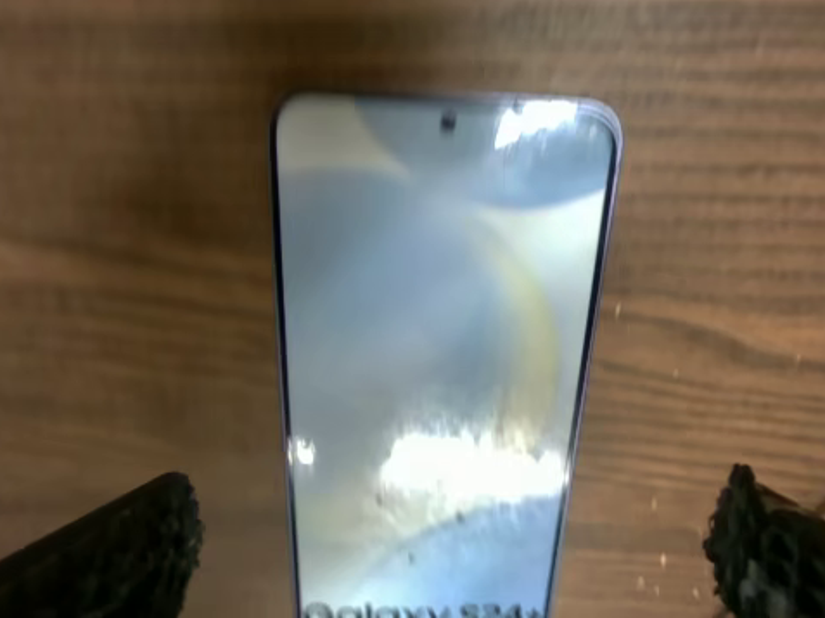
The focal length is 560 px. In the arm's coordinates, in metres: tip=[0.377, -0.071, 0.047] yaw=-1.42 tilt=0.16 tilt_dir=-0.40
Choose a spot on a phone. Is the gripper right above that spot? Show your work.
Phone: at (443, 194)
Where the gripper would land: (446, 370)
Gap right in the picture ≈ 0.000 m
Gap up in the picture ≈ 0.046 m
Picture right, in the arm's axes = (cos(yaw), sin(yaw)) = (cos(-1.42), sin(-1.42)) = (0.150, -0.989)
Picture up, in the arm's axes = (-sin(yaw), cos(yaw)) = (0.989, 0.150)
Move = gap right × picture right + gap up × picture up = 0.000 × (0.150, -0.989) + 0.046 × (0.989, 0.150) = (0.045, 0.007) m
New position = tip + move = (0.377, -0.071) + (0.045, 0.007) = (0.422, -0.064) m
Distance to move = √(0.045² + 0.007²) = 0.046 m
Lined up (within 0.02 m)? 0.046 ≥ 0.02, so no
